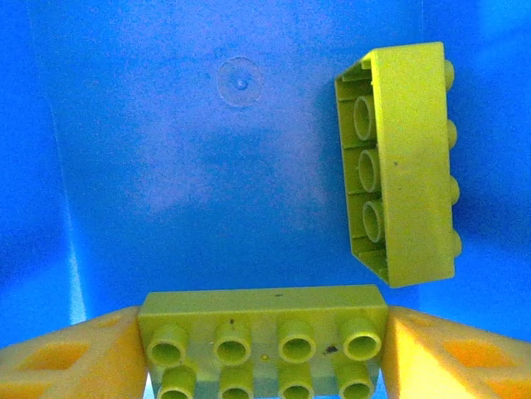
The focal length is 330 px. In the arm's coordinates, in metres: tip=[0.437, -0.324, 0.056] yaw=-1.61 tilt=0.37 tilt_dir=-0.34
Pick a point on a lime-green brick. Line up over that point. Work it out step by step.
Lime-green brick: at (264, 309)
Spot straight below the gripper: (263, 324)
Gap right in the image ≈ -0.001 m
Gap up in the image ≈ 0.009 m
Image right, in the arm's axes = (cos(yaw), sin(yaw)) = (cos(-1.61), sin(-1.61)) = (-0.039, -0.999)
Image up, in the arm's axes = (-sin(yaw), cos(yaw)) = (0.999, -0.039)
Move = gap right × image right + gap up × image up = -0.001 × (-0.039, -0.999) + 0.009 × (0.999, -0.039) = (0.009, 0.001) m
Goal = tip + move = (0.437, -0.324) + (0.009, 0.001) = (0.446, -0.323) m
Length of the move = √(0.009² + 0.001²) = 0.009 m
Already lined up (within 0.02 m)? 0.009 < 0.02, so yes
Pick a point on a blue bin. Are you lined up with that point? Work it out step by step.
Blue bin: at (207, 166)
Spot straight below the gripper: (263, 324)
Gap right in the image ≈ -0.016 m
Gap up in the image ≈ 0.044 m
Image right, in the arm's axes = (cos(yaw), sin(yaw)) = (cos(-1.61), sin(-1.61)) = (-0.039, -0.999)
Image up, in the arm's axes = (-sin(yaw), cos(yaw)) = (0.999, -0.039)
Move = gap right × image right + gap up × image up = -0.016 × (-0.039, -0.999) + 0.044 × (0.999, -0.039) = (0.045, 0.014) m
Goal = tip + move = (0.437, -0.324) + (0.045, 0.014) = (0.482, -0.310) m
Length of the move = √(0.045² + 0.014²) = 0.047 m
Lined up (within 0.02 m)? 0.047 ≥ 0.02, so no
